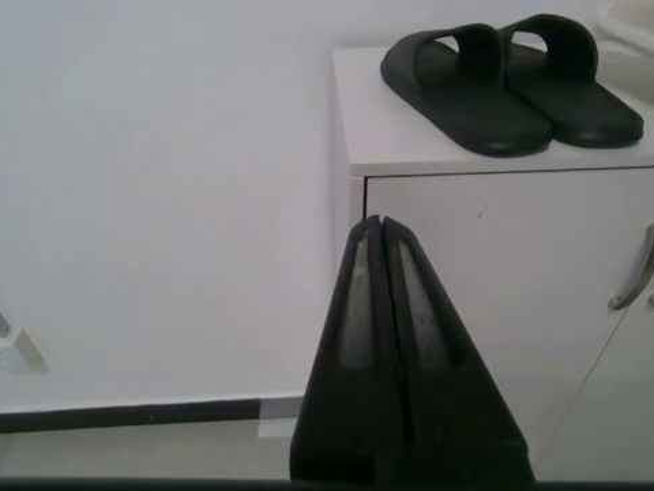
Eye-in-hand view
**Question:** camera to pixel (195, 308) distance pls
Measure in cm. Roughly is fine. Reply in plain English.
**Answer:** Pixel (195, 308) has a depth from the camera of 68 cm.

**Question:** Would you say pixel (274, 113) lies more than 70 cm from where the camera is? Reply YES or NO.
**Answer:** NO

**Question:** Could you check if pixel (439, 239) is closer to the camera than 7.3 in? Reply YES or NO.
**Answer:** NO

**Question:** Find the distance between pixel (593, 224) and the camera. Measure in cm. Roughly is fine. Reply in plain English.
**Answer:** From where the picture was taken, pixel (593, 224) is about 30 cm away.

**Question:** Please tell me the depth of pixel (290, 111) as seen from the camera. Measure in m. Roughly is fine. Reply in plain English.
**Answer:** Pixel (290, 111) sits 0.52 m from the camera.

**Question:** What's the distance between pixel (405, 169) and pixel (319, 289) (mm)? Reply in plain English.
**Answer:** In the real scene, pixel (405, 169) and pixel (319, 289) are separated by 424 mm, point to point.

